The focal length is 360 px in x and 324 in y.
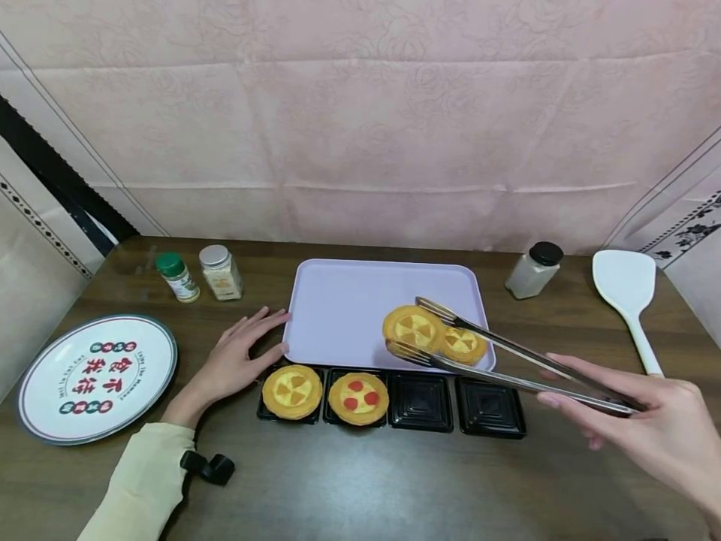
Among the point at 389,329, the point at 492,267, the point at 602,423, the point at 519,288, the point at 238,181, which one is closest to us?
the point at 602,423

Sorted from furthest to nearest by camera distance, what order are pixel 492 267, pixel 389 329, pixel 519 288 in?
pixel 492 267, pixel 519 288, pixel 389 329

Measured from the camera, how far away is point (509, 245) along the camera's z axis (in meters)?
0.67

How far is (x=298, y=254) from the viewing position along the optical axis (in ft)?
2.18

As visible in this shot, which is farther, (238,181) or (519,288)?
(519,288)

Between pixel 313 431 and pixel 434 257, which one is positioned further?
pixel 434 257

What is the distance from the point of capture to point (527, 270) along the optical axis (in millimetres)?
558

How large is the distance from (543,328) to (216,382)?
483 mm

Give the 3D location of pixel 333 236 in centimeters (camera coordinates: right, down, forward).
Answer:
(-5.0, -7.0, 65.7)

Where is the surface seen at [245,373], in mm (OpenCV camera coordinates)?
(-148, 147, 449)

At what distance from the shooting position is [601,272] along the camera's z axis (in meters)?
0.61

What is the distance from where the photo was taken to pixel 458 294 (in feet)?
1.93

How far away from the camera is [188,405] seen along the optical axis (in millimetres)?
395

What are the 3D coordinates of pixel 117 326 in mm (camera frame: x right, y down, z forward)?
(-377, 96, 525)

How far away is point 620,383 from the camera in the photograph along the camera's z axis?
1.029ft

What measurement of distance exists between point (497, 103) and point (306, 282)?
1.237 feet

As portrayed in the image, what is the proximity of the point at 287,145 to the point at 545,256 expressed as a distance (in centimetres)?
40.1

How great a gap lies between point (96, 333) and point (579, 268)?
0.81m

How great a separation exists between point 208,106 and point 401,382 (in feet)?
1.51

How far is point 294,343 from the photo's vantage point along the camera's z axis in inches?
20.49

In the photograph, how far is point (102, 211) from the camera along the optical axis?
59.8cm

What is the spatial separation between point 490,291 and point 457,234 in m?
0.12

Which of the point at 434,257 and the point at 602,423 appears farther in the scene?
the point at 434,257
